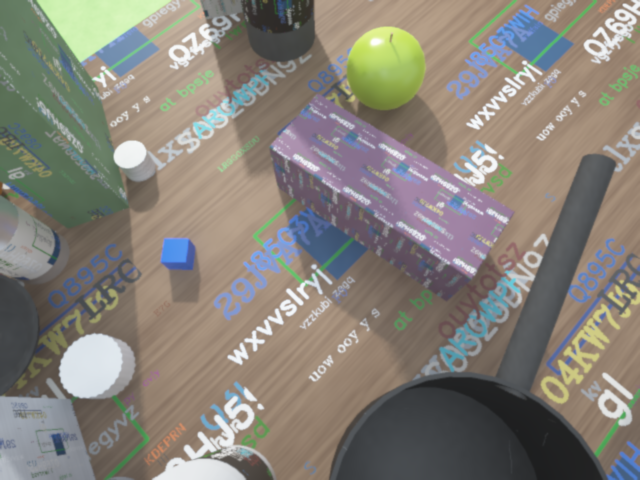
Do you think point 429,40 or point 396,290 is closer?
point 396,290

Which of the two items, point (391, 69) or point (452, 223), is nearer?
point (452, 223)

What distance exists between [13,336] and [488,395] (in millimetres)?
394

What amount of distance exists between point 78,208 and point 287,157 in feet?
0.651

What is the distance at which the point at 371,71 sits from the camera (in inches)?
16.12

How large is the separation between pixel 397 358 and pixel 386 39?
0.288 m

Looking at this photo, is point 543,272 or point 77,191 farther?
point 77,191

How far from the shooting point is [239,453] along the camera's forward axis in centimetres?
30.7

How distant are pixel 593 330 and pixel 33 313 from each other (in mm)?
470

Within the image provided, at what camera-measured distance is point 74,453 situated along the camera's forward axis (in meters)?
0.334

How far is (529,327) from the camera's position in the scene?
28.5 cm

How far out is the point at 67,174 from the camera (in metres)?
0.354

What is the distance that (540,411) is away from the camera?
0.282 meters

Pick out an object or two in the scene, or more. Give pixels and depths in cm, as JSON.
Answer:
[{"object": "cube", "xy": [178, 254], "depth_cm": 38.7}, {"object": "box", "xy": [387, 196], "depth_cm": 34.9}]

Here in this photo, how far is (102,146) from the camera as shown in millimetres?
413

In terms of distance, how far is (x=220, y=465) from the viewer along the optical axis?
9.68 inches

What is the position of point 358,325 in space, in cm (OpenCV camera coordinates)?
(3.4, 7.5, 38.6)

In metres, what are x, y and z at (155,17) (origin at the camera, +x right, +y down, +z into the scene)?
(-0.192, -0.260, 0.516)
